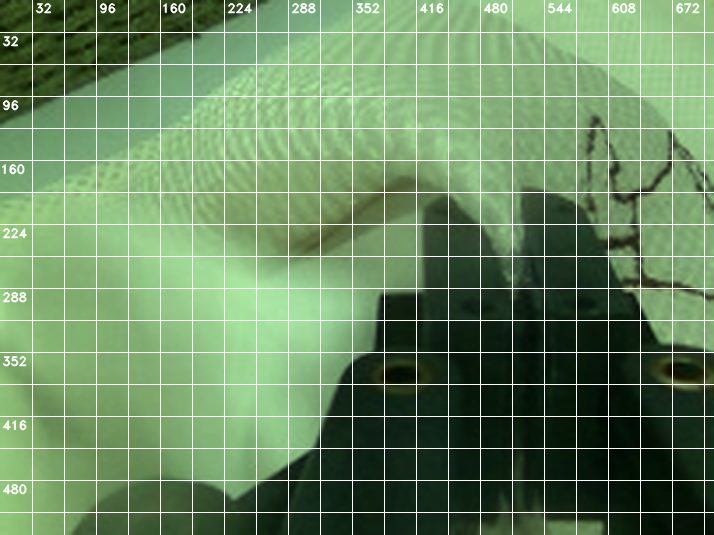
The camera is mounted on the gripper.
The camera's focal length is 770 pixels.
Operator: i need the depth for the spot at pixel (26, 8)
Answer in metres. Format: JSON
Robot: {"result_m": 0.310}
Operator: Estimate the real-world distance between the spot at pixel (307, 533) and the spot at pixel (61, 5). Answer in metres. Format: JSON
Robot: {"result_m": 0.314}
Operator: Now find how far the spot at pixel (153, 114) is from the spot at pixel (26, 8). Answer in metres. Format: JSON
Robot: {"result_m": 0.064}
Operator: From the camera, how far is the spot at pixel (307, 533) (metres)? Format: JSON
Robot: {"result_m": 0.055}
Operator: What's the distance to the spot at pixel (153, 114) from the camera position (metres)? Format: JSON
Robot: {"result_m": 0.344}
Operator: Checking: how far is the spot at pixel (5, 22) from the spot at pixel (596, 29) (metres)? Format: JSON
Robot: {"result_m": 0.255}
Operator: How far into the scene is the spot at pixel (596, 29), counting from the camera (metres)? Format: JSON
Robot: {"result_m": 0.345}
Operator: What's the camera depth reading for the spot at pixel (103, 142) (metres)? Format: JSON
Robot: {"result_m": 0.338}
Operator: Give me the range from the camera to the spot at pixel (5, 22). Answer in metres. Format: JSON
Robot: {"result_m": 0.309}
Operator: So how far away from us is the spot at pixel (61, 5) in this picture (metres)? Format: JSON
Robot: {"result_m": 0.317}
